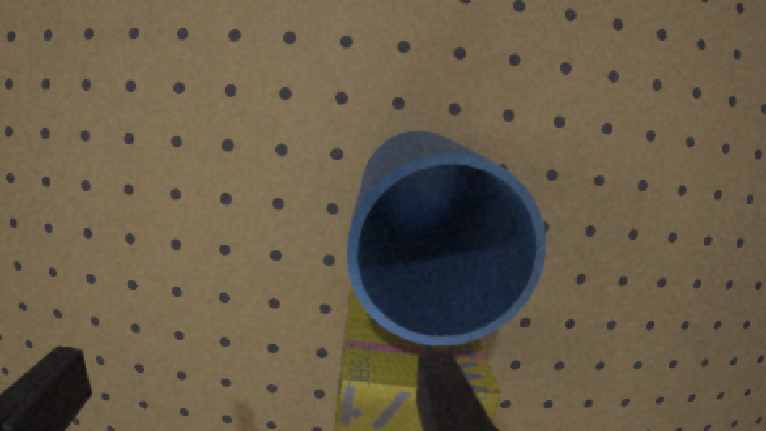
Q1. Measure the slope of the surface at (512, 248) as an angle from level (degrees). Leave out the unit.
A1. 88

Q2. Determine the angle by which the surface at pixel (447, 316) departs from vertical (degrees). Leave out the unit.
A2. 2

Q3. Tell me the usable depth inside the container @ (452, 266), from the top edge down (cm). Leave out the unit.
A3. 6.6

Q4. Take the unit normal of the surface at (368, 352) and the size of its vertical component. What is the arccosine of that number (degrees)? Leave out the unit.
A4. 90

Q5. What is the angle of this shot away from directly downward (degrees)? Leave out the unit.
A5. 15

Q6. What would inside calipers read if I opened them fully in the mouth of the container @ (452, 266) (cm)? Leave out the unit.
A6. 3.7

